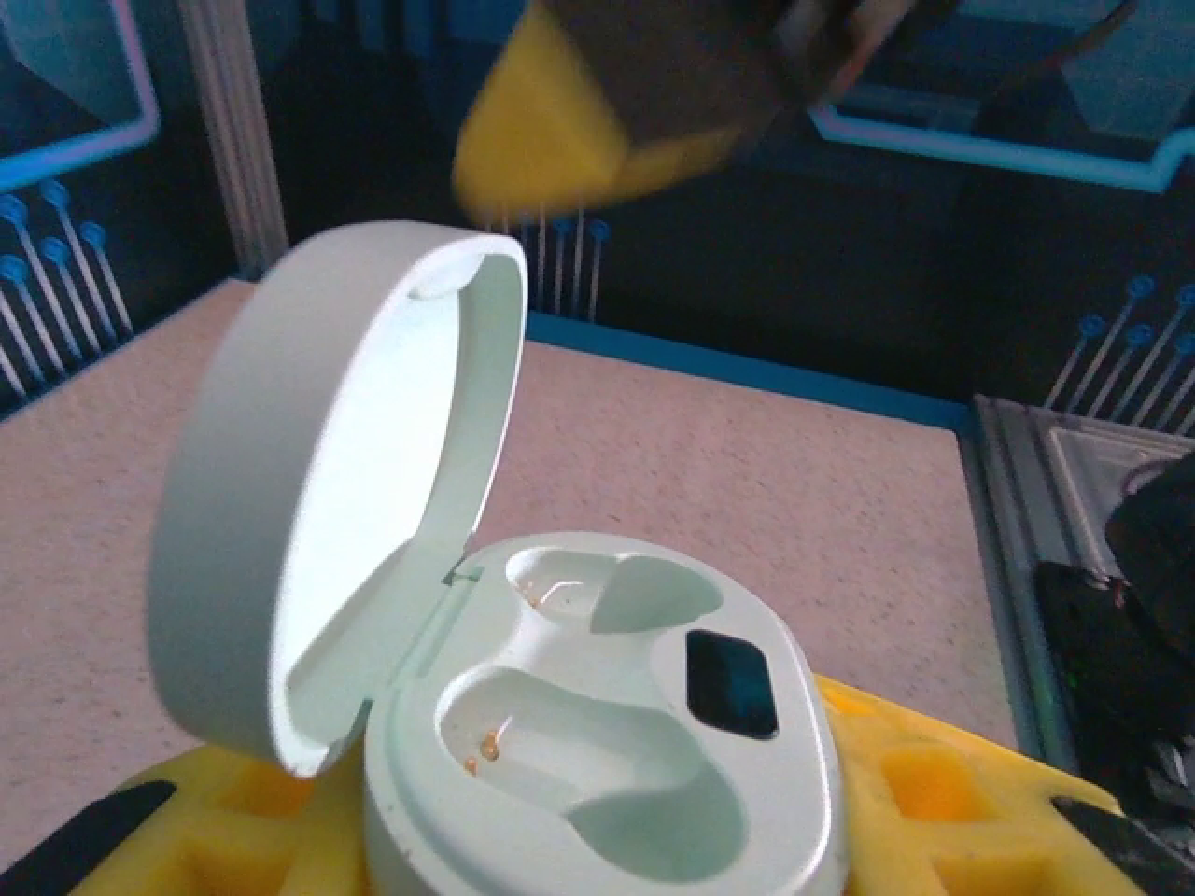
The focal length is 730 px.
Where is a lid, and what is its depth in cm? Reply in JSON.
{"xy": [288, 532], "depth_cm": 4.2}
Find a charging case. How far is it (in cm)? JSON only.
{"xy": [587, 717], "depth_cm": 6.2}
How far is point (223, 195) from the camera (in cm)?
71.6
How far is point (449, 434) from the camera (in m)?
0.091
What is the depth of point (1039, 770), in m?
0.064
